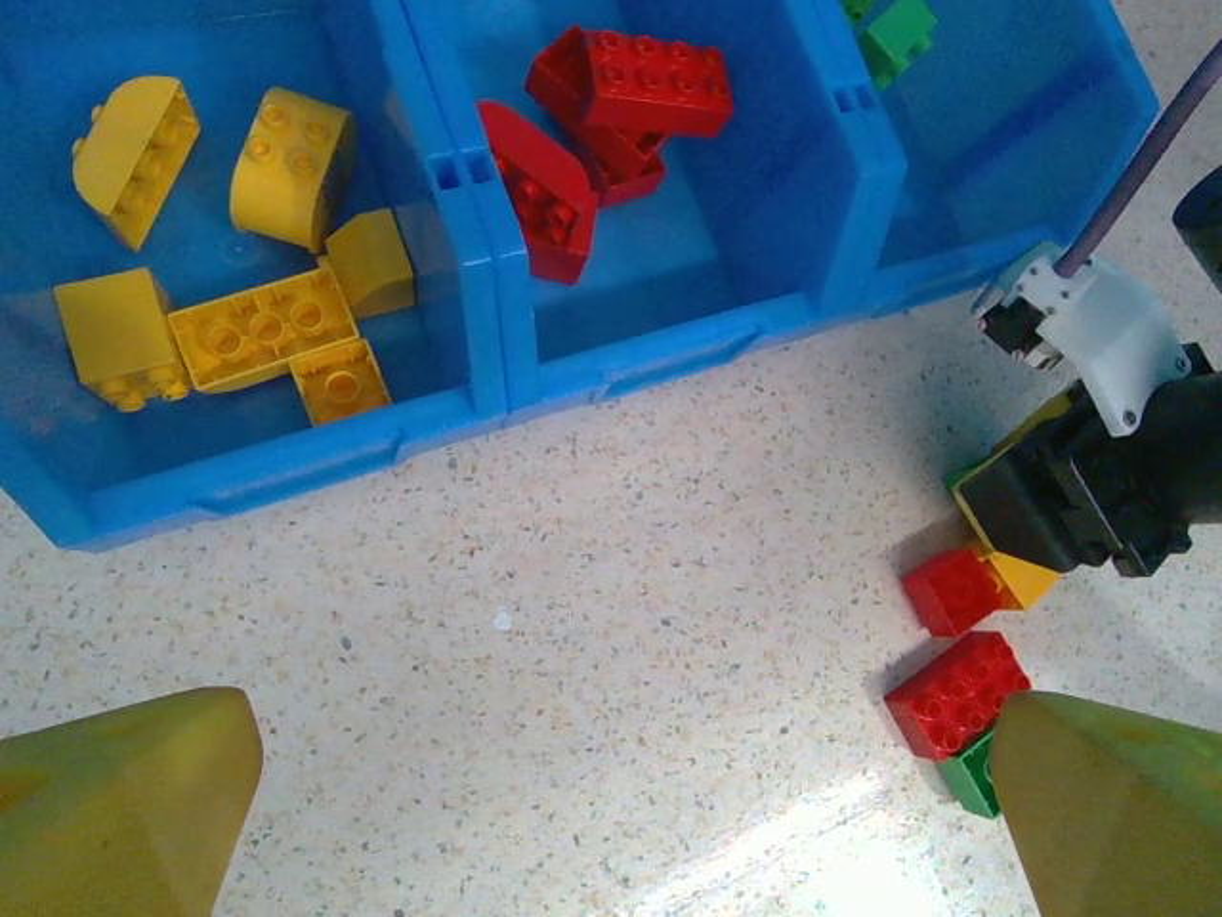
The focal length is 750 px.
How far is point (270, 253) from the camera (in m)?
0.319
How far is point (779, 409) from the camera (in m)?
0.370
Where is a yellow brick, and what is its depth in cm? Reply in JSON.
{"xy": [128, 161], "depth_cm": 28.1}
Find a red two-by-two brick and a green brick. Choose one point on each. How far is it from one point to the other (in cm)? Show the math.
Red two-by-two brick: pixel (944, 707), depth: about 33.9 cm
Green brick: pixel (965, 772), depth: about 33.3 cm
Difference across the image: about 2.8 cm
Depth difference = 33.9 - 33.3 = 0.6 cm
Total distance = sqrt(difference across the image^2 + depth difference^2) = sqrt(2.8^2 + 0.6^2) = 2.9 cm
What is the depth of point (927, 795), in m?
0.349
